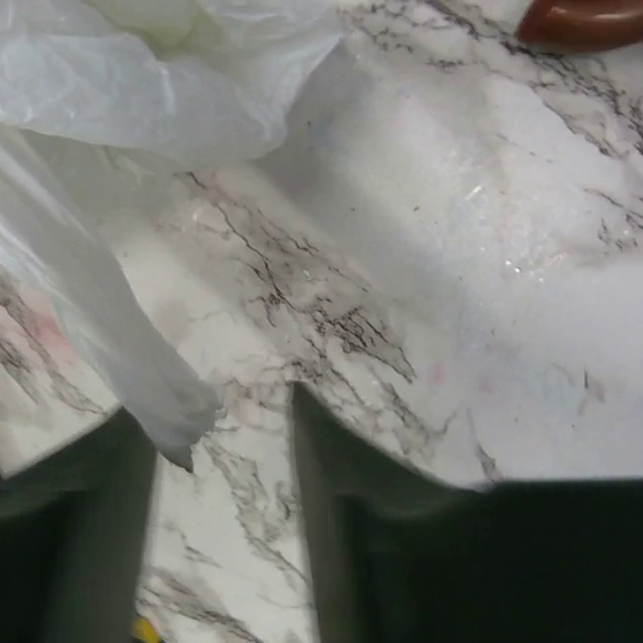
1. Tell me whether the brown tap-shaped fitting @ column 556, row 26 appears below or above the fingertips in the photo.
above
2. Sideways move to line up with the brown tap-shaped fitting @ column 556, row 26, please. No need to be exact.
right: 10 centimetres
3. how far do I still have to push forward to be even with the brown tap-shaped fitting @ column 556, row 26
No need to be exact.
9 centimetres
